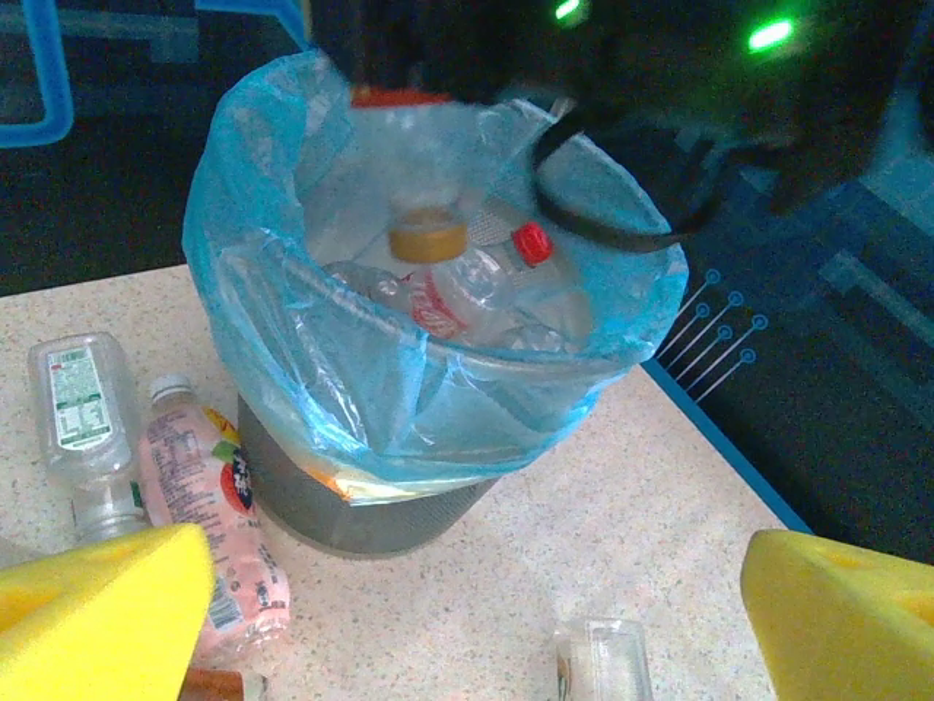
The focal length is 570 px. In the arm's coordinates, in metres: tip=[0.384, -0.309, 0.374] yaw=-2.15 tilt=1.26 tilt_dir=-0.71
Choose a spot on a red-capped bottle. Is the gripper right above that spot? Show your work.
Red-capped bottle: at (467, 291)
Where the gripper would land: below the image
Gap right in the image ≈ 0.047 m
Gap up in the image ≈ 0.233 m
Image right, in the arm's axes = (cos(yaw), sin(yaw)) = (cos(-2.15), sin(-2.15)) = (-0.547, -0.837)
Image up, in the arm's axes = (-sin(yaw), cos(yaw)) = (0.837, -0.547)
Move = gap right · image right + gap up · image up = 0.047 · (-0.547, -0.837) + 0.233 · (0.837, -0.547) = (0.169, -0.167) m
New position = tip + move = (0.384, -0.309) + (0.169, -0.167) = (0.553, -0.476) m
Length of the move = √(0.169² + (-0.167)²) = 0.238 m
Lined up (within 0.02 m)? 0.238 ≥ 0.02, so no
